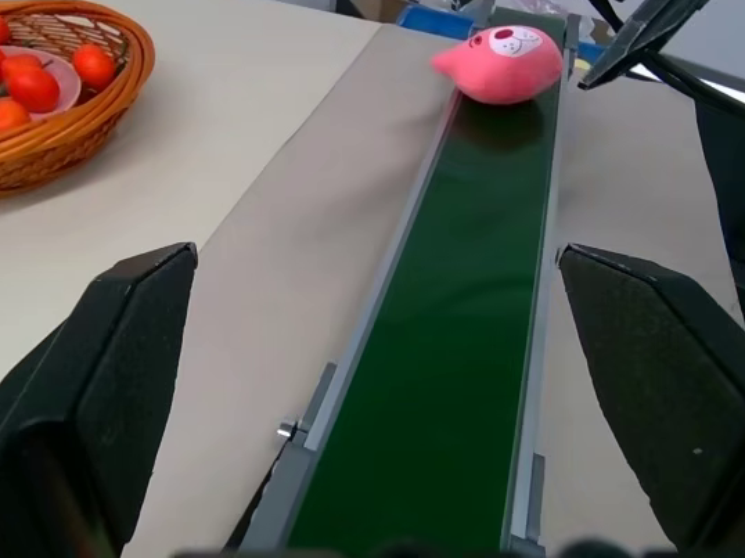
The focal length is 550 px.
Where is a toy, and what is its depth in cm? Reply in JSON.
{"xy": [506, 65], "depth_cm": 40.8}
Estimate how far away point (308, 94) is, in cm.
54.3
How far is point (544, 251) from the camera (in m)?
0.306
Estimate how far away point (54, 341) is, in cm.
6.5
